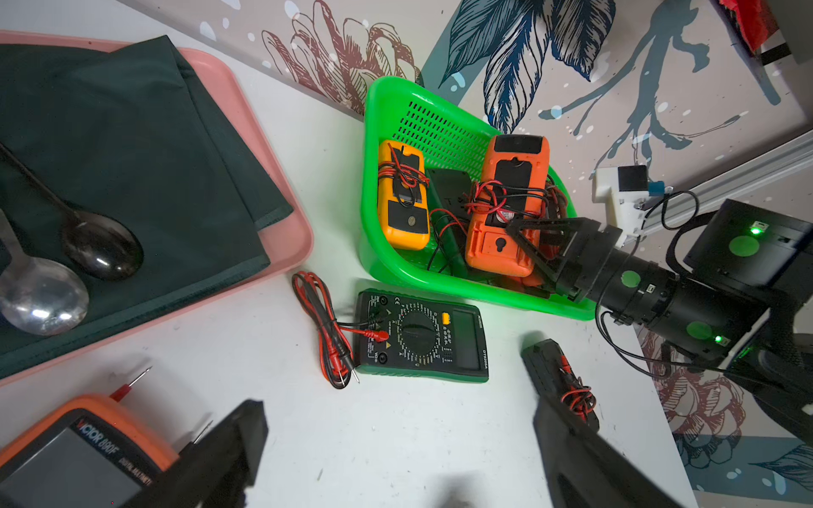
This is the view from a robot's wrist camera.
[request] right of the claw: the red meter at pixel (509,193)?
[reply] yes
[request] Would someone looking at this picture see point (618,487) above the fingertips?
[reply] no
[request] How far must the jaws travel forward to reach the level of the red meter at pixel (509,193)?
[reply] roughly 10.4 inches
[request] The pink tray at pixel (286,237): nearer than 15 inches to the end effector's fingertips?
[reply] yes
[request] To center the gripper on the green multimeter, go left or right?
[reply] right
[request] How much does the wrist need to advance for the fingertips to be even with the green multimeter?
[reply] roughly 6.8 inches
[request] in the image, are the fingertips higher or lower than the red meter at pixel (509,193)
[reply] lower
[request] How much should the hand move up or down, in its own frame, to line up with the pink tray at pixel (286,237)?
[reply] down by 1.5 inches
